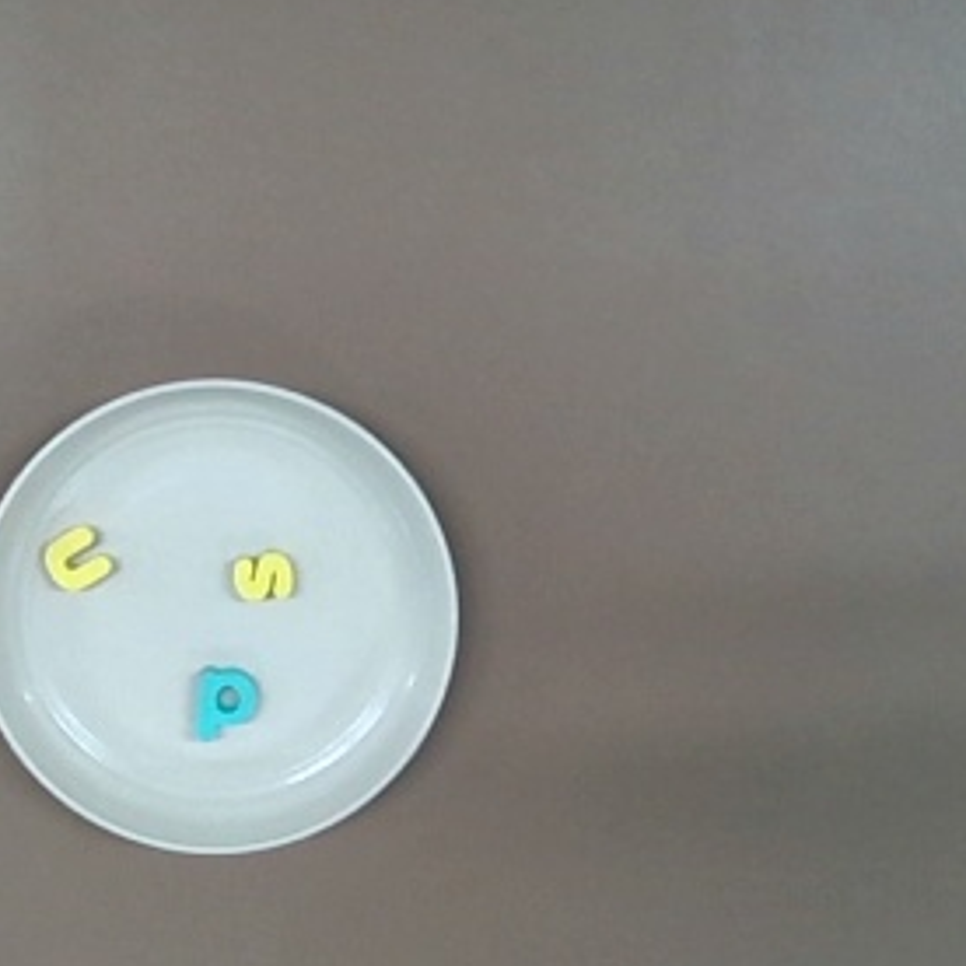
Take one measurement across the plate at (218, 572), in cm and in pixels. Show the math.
Physical span ≈ 19.7 cm
Opposite edges: (215, 383), (215, 852)
Apparent span = 852 - 383 = 469 px
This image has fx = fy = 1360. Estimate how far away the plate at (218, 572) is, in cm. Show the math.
Depth = focal length × physical span / apparent span = 1360 × 19.7 / 469 = 57.1 cm
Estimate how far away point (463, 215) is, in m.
0.552
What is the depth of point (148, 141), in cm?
54.6
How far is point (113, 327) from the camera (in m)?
0.557
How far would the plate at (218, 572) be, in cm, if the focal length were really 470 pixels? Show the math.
Depth = focal length × physical span / apparent span = 470 × 19.7 / 469 = 19.7 cm
